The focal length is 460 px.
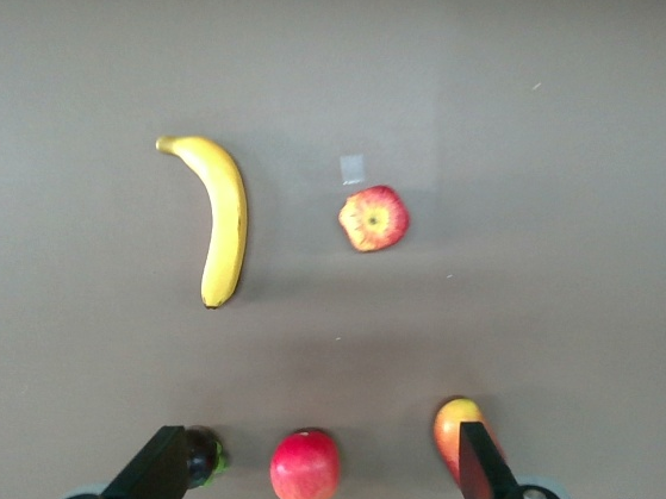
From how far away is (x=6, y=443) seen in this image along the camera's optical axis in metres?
0.567

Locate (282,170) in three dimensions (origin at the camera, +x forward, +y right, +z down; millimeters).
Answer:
(509, -54, -86)

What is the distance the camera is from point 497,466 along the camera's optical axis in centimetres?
11.7

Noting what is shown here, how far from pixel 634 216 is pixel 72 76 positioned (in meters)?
0.629

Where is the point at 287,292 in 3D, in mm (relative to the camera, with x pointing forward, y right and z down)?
(525, -51, 49)

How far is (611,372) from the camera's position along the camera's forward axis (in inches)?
20.11

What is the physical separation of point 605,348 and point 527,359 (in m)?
0.090

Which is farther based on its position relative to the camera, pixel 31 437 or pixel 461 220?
pixel 31 437

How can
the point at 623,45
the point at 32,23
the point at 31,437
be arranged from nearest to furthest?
the point at 623,45 < the point at 32,23 < the point at 31,437

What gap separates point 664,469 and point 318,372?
428 millimetres

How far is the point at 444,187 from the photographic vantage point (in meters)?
0.500

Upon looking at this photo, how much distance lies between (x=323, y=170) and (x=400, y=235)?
11.5 centimetres

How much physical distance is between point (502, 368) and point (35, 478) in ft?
1.897

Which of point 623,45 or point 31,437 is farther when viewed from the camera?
point 31,437

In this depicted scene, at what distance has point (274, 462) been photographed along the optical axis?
1.638 ft

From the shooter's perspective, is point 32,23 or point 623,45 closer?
point 623,45

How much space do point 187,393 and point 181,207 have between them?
217mm

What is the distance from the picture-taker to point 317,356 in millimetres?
532

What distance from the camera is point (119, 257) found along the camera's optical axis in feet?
1.743

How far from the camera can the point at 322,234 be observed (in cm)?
51.5

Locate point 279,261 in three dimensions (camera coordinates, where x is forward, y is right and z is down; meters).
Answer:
(0.522, -0.060, 0.014)

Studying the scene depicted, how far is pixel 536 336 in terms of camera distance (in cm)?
51.2

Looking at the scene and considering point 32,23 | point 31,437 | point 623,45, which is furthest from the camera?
point 31,437
